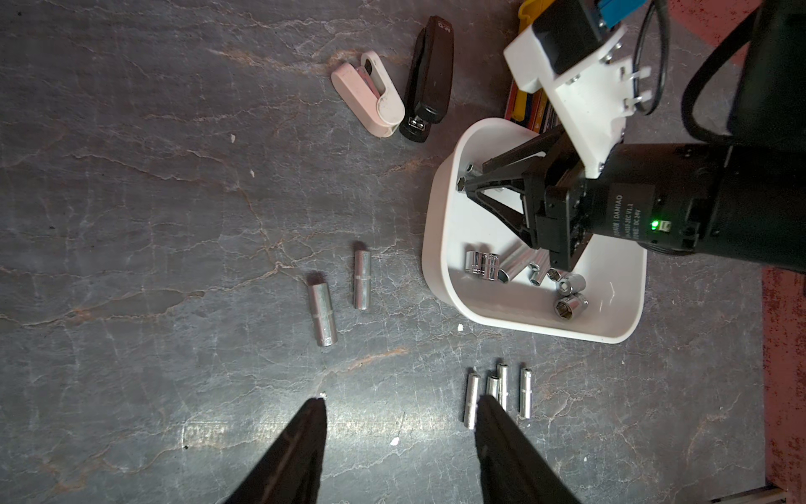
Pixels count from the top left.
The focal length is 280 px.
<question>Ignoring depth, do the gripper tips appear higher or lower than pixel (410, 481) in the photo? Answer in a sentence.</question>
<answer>In the photo, the gripper tips appear higher than pixel (410, 481).</answer>
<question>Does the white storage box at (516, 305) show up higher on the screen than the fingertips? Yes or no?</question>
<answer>Yes.</answer>
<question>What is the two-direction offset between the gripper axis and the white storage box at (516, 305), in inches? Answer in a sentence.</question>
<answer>To center the white storage box at (516, 305) on the tool axis, the gripper moves 5.1 inches to the right and 4.1 inches down.</answer>
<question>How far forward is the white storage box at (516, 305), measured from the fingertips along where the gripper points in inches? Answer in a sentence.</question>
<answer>The approach depth from the fingertips to the white storage box is about 7.6 inches.</answer>
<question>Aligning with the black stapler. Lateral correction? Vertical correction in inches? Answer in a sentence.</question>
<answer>The in-plane displacement between the gripper axis and the black stapler amounts to 0.9 inches to the right and 3.4 inches up.</answer>
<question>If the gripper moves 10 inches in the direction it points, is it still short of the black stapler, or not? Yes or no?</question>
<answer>no</answer>
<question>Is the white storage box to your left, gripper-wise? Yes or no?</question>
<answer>no</answer>
